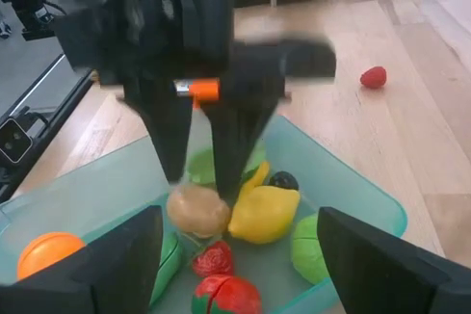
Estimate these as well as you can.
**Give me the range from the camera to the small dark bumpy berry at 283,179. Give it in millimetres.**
Approx. 273 millimetres

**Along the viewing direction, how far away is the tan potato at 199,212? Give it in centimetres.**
Approx. 24.5 centimetres

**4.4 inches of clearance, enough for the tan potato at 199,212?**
Yes

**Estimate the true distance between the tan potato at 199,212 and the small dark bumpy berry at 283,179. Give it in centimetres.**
Approx. 8.1 centimetres

